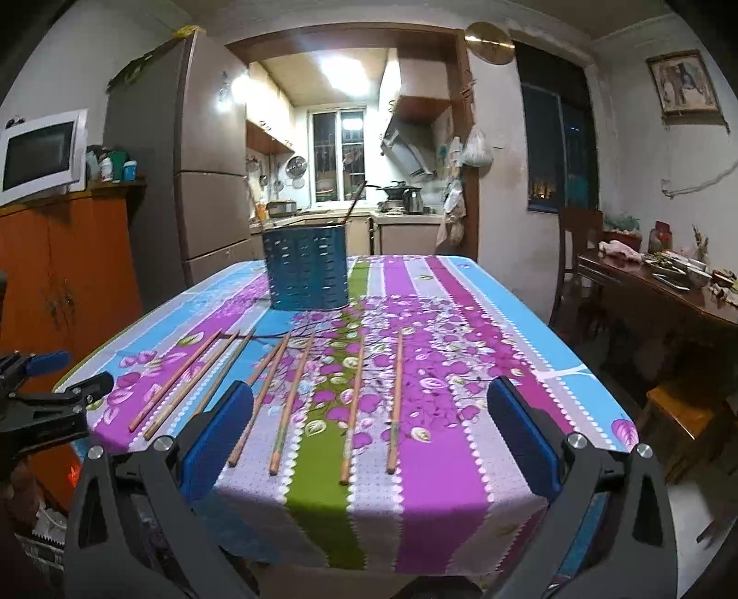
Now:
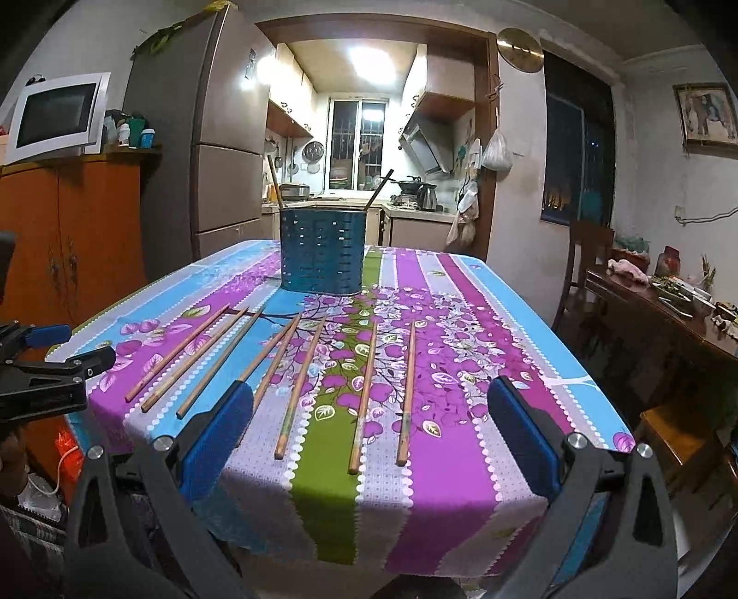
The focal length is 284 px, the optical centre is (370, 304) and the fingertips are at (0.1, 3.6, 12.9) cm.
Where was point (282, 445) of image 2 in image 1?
[275, 462]
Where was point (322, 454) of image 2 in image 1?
[314, 467]
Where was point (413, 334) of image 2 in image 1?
[400, 342]
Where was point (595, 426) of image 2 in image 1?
[591, 416]
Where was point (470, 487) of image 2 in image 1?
[461, 490]
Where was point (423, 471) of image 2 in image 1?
[413, 477]
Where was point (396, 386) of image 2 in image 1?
[385, 396]
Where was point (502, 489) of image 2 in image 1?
[494, 490]
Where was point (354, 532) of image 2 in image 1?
[355, 539]
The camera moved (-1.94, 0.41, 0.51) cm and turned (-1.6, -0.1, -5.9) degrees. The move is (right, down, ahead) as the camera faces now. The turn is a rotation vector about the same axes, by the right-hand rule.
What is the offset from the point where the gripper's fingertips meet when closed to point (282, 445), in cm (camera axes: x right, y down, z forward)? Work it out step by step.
Same point in image 1: (275, 462)
Lens distortion: too large to triangulate
Depth ≈ 18.5 cm
Right of the camera ≈ -6.6 cm
Down from the camera ≈ 10.5 cm
Offset = (right, down, depth) - fingertips = (-6.6, 10.5, 18.5) - (0.1, 3.6, 12.9) = (-6.7, 6.9, 5.6) cm
If I closed now, would that point be between the fingertips? no
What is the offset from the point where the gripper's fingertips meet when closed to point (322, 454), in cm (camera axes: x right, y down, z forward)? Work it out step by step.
Same point in image 1: (314, 467)
Lens distortion: too large to triangulate
Depth ≈ 18.6 cm
Right of the camera ≈ -3.6 cm
Down from the camera ≈ 11.0 cm
Offset = (right, down, depth) - fingertips = (-3.6, 11.0, 18.6) - (0.1, 3.6, 12.9) = (-3.7, 7.4, 5.7) cm
If I closed now, would that point be between the fingertips? no
